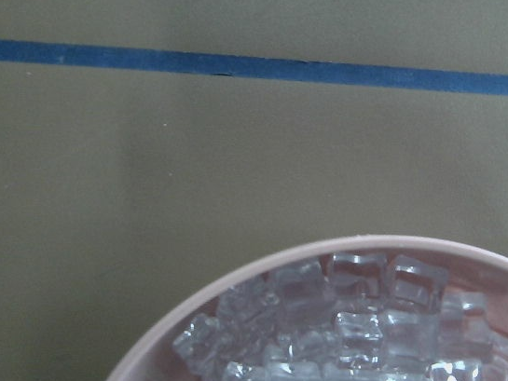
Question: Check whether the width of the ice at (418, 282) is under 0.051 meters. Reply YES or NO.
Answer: YES

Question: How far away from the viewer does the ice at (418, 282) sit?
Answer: 7.3 inches

